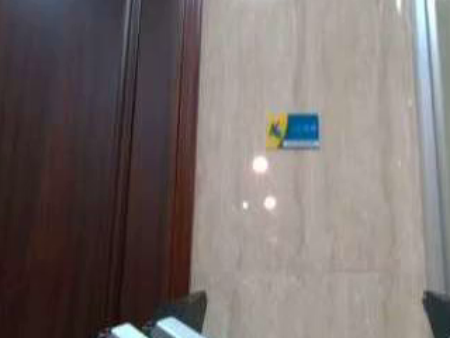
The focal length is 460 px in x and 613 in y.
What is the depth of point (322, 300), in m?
0.869
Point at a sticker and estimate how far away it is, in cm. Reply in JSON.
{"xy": [290, 131], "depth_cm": 95.0}
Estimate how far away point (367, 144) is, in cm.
94.5
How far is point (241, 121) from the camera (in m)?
0.955
